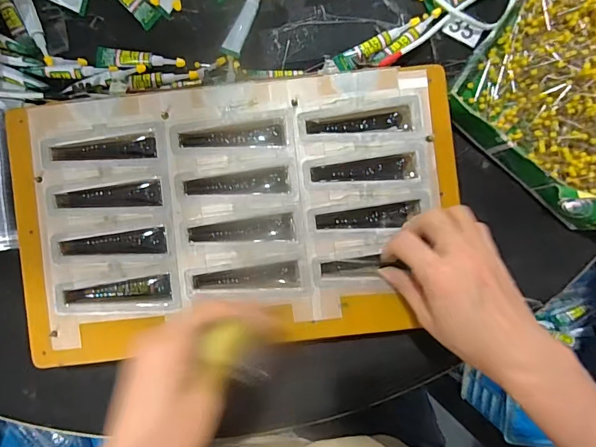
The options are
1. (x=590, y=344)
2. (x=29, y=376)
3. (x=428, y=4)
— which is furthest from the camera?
(x=590, y=344)

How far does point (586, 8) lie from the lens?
1.350 ft

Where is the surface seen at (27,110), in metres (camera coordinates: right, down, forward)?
(-0.235, -0.098, 0.323)

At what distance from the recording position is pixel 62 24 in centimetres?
36.0

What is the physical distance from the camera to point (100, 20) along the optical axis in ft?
1.19

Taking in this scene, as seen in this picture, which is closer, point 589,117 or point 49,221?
point 49,221

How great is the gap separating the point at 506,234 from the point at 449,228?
13.7cm

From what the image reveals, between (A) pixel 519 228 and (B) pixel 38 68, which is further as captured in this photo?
(A) pixel 519 228

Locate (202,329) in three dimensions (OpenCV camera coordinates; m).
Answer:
(-0.059, 0.064, 0.243)

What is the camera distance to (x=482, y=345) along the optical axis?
0.989ft

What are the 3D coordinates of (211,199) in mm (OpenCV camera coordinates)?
(-77, -21, 348)

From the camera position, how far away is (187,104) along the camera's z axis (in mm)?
339

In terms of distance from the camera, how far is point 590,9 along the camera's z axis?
16.14 inches

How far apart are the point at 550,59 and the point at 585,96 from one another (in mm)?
45

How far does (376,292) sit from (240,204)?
0.14 m

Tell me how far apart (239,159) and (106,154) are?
116 mm

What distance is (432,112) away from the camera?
37.5 cm

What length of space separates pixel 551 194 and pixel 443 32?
18.0 centimetres

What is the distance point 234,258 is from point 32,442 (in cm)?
55.1

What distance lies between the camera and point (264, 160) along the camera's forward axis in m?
0.36

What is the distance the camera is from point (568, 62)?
16.25 inches

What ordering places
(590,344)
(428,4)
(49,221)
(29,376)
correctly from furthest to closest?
1. (590,344)
2. (428,4)
3. (29,376)
4. (49,221)

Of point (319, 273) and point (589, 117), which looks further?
point (589, 117)
